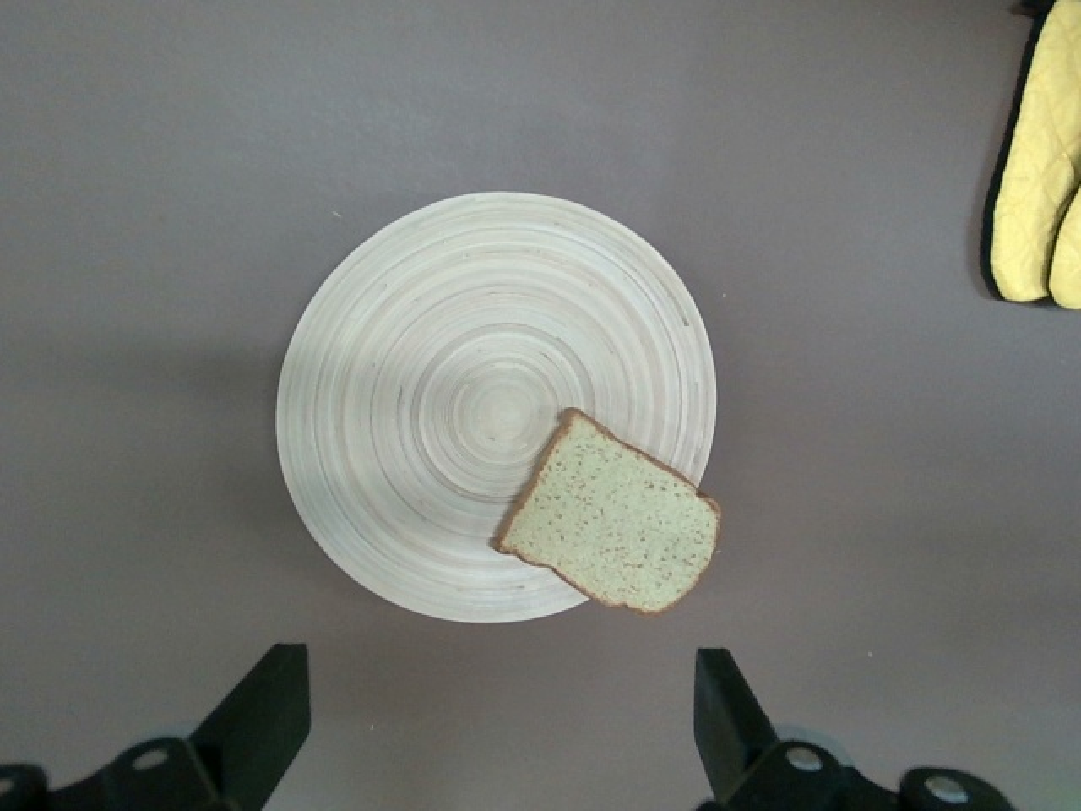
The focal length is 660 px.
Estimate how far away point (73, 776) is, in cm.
46.7
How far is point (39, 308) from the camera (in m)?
0.39
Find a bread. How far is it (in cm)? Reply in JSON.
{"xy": [605, 516], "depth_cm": 46.7}
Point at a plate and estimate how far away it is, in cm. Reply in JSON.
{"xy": [494, 311], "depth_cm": 44.7}
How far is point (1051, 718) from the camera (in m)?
0.70
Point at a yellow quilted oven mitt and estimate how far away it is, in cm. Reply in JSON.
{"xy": [1031, 232], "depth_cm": 52.1}
